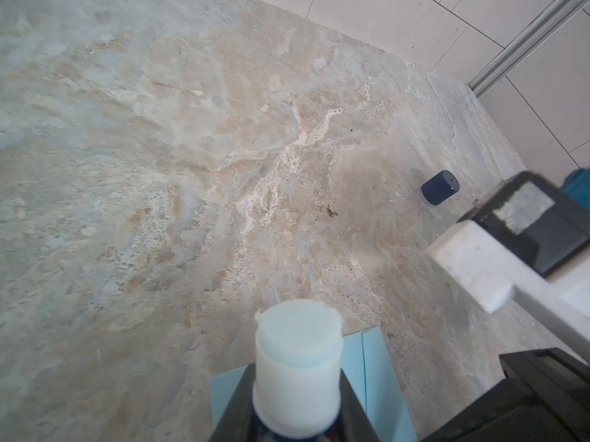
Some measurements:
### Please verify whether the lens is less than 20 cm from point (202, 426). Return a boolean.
True

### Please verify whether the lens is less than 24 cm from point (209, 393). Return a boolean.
True

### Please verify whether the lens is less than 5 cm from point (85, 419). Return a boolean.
False

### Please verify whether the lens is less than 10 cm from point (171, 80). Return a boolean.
False

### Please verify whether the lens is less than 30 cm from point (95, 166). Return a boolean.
True

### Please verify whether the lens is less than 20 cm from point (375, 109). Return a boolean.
False

